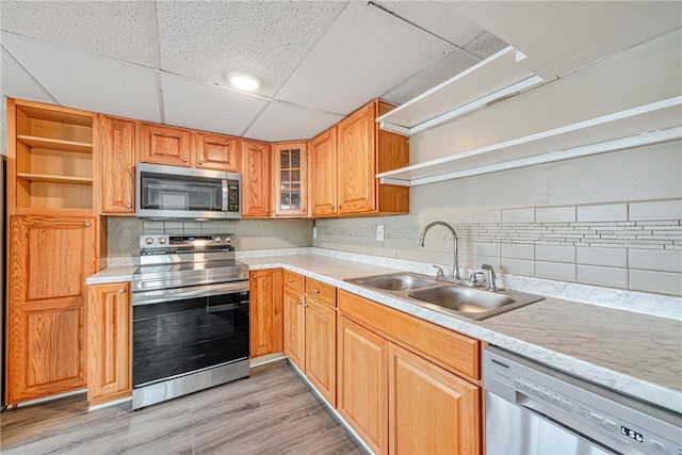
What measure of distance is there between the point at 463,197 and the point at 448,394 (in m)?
1.09

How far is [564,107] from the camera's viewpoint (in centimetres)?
123

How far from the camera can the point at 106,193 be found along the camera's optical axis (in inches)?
84.5

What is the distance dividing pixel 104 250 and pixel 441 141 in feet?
9.06

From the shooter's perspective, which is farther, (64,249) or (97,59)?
(64,249)

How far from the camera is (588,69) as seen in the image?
1.15 m

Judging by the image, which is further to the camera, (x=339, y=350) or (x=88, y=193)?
(x=88, y=193)

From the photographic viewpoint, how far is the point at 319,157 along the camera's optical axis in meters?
2.59

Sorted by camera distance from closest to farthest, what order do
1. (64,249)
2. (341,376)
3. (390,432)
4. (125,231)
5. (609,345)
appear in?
1. (609,345)
2. (390,432)
3. (341,376)
4. (64,249)
5. (125,231)

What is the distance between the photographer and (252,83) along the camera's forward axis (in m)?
1.68

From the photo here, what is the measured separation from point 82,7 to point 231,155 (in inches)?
60.4

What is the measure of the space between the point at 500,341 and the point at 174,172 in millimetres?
2545

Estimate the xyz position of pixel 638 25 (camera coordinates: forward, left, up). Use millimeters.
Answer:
(898, -969, 659)

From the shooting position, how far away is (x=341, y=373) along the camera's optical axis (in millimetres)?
1683

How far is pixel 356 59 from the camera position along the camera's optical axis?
144 cm

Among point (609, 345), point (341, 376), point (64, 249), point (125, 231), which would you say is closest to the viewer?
point (609, 345)

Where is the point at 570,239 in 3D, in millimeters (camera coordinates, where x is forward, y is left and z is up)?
(1219, -1014, -52)

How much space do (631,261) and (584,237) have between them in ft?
0.55

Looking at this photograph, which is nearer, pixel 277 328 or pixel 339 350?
pixel 339 350

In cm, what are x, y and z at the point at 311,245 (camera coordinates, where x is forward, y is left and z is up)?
(335, 36, -22)

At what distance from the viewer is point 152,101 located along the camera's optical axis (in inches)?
75.5

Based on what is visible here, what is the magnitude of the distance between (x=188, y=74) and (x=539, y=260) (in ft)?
6.92

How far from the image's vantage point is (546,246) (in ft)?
4.26
